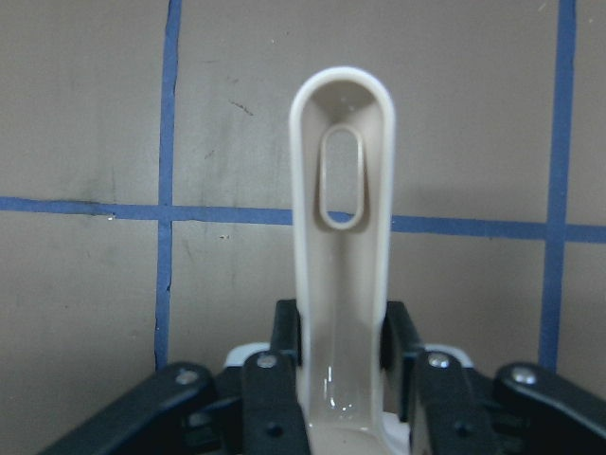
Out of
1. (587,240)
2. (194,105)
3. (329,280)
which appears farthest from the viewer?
(194,105)

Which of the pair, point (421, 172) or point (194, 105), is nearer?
point (421, 172)

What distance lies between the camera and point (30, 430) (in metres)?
0.309

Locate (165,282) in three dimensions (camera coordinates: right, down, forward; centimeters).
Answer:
(-9.4, 3.7, 29.1)

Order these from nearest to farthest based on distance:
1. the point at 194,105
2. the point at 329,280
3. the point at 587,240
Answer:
the point at 329,280 < the point at 587,240 < the point at 194,105

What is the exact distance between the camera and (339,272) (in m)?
0.153

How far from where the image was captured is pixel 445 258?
256 mm

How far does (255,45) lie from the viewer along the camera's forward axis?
0.278 metres

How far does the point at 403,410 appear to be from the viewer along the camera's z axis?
120 mm

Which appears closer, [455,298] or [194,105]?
[455,298]

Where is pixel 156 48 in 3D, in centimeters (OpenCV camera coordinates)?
(-10.0, -11.8, 29.1)

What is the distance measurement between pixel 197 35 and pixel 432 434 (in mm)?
278

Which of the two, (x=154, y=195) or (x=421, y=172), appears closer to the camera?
(x=421, y=172)

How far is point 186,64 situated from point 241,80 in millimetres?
40

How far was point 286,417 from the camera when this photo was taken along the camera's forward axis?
0.277ft

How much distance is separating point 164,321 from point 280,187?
11.9cm

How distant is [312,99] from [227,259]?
172mm

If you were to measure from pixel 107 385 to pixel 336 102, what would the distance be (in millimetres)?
262

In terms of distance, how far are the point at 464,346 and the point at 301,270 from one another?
15.4 cm

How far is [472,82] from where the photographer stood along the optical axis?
25.3 cm

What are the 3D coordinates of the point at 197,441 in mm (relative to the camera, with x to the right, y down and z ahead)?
(-25, 49, 99)

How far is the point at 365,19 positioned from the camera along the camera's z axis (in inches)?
10.43

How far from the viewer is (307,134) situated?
135 mm
